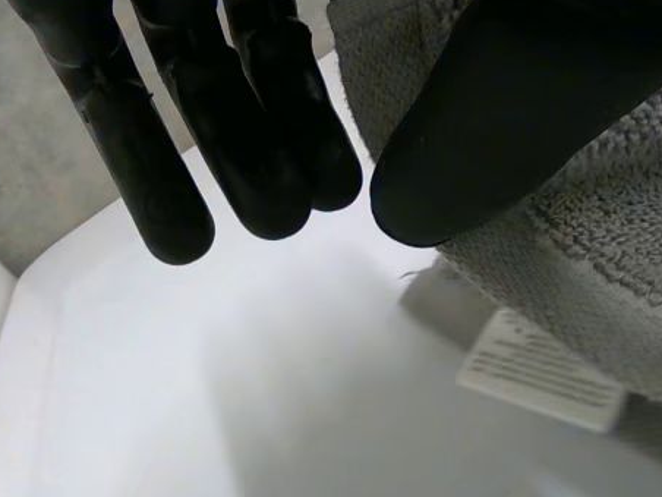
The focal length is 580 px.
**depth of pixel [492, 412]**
19.6 centimeters.

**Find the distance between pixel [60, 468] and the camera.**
29.9 centimeters.

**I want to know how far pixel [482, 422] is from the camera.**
19.6 centimeters.

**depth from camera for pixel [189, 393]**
29.5 centimeters.

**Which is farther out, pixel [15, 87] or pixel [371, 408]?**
Pixel [15, 87].

